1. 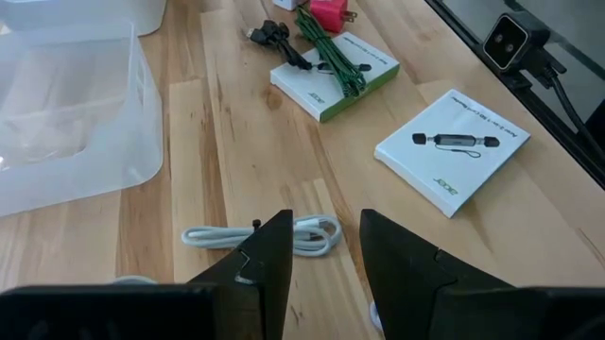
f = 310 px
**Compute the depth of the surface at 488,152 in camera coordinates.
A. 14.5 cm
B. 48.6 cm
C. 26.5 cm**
C

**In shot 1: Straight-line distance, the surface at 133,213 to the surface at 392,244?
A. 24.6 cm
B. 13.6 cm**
A

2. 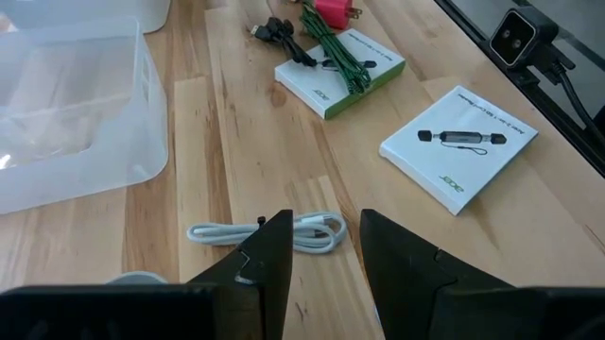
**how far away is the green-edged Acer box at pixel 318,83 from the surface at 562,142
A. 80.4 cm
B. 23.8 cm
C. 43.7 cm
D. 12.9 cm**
B

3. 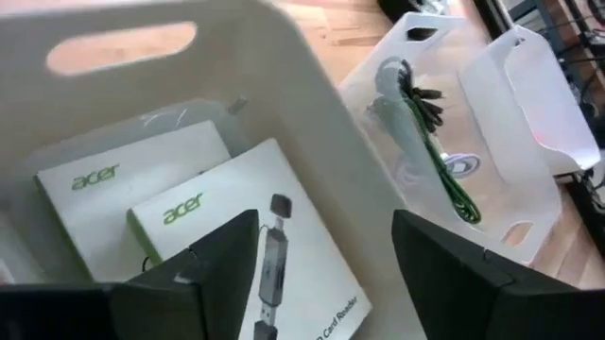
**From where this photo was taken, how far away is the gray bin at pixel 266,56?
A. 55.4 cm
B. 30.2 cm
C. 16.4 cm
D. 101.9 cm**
C

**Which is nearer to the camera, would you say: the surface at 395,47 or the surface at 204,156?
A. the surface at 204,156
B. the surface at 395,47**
A

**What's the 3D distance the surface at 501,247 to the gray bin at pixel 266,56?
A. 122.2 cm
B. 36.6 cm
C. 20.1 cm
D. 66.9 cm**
C

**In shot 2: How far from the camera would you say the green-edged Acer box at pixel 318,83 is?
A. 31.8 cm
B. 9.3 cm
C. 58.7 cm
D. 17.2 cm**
A

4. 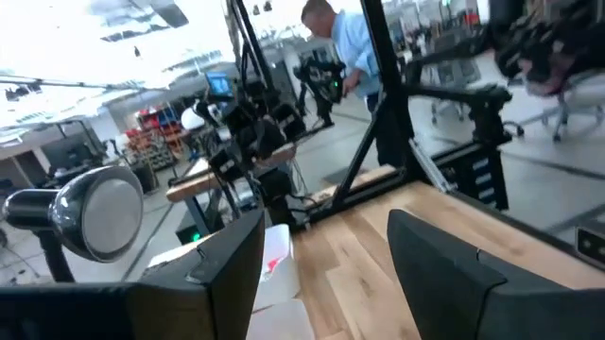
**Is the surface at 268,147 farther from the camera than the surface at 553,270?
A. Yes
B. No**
A

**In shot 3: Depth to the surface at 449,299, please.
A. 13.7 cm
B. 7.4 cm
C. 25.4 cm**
B

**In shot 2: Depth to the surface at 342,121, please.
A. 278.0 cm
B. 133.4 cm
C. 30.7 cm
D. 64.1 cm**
C

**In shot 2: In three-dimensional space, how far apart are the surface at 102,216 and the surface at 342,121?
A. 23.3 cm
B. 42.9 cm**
A

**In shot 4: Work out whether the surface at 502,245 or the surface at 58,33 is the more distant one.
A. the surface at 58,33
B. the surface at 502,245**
A

